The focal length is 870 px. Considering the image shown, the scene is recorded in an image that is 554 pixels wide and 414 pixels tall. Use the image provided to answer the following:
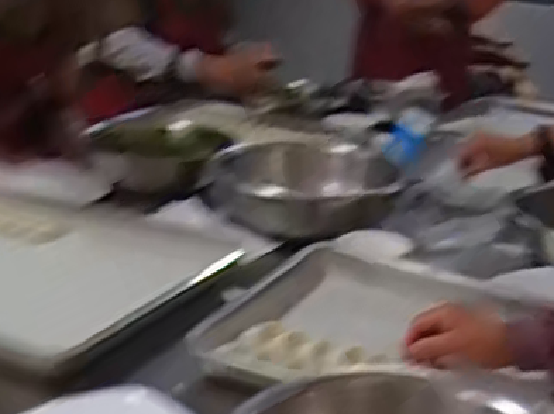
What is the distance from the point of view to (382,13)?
221.0 cm

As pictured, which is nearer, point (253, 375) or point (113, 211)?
point (253, 375)

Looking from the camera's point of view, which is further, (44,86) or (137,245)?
(44,86)

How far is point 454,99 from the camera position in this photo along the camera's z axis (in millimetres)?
2522

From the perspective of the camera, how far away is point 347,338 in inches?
42.06

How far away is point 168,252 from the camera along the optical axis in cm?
127.0

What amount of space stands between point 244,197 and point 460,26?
1.476m

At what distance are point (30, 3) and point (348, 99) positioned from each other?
3.727 ft

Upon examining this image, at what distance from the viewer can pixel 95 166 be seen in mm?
1543

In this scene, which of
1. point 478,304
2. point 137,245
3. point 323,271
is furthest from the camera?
point 137,245

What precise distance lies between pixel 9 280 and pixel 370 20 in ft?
4.453

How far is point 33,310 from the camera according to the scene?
1266mm

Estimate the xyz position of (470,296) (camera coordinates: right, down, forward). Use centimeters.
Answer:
(23.9, 11.1, 106.7)

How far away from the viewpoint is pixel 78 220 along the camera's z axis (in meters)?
1.329

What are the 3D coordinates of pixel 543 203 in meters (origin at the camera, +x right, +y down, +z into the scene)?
(0.423, -0.005, 1.362)

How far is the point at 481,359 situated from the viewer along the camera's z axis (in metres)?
0.958

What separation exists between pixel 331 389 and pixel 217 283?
0.577 metres

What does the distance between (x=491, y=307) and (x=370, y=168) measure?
0.464 metres

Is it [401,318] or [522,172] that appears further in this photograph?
[522,172]

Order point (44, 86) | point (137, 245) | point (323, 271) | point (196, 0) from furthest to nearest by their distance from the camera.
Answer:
point (196, 0) → point (44, 86) → point (137, 245) → point (323, 271)

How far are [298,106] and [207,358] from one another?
121.2 centimetres

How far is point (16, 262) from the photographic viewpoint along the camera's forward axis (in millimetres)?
1290

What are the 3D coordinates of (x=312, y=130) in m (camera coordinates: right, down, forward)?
(0.082, -0.180, 2.020)
